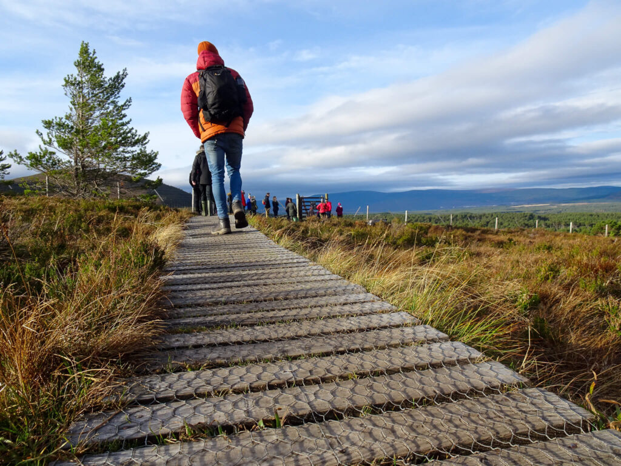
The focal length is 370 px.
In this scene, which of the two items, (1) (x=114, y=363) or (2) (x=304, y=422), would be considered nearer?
(2) (x=304, y=422)

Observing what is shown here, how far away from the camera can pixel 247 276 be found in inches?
132

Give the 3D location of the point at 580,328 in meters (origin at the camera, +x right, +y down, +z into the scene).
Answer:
(2.78, 0.99, 3.86)

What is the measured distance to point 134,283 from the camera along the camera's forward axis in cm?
236

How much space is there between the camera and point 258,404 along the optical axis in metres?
1.29

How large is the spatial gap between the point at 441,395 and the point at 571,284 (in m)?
6.04

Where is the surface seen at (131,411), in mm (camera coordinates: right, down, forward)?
(-606, 602, 1264)

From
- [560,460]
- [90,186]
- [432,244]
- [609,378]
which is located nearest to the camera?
[560,460]

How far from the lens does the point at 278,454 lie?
41.1 inches

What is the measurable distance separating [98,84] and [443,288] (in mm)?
33552

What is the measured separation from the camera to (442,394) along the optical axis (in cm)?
137

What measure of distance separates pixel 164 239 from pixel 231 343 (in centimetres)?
339

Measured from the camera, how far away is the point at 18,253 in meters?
3.83

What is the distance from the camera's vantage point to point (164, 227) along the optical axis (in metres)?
6.24

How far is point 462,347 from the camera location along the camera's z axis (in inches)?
70.6

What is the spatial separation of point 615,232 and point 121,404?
40.3 metres

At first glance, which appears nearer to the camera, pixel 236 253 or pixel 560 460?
pixel 560 460

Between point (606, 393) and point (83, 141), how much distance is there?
95.2 ft

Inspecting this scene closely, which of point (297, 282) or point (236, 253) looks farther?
point (236, 253)

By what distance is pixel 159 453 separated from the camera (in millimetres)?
1062

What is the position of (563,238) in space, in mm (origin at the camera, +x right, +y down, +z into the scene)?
(13927, 284, 20609)

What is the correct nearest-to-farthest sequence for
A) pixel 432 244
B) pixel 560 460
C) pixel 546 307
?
pixel 560 460 → pixel 546 307 → pixel 432 244

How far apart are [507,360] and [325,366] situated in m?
1.22
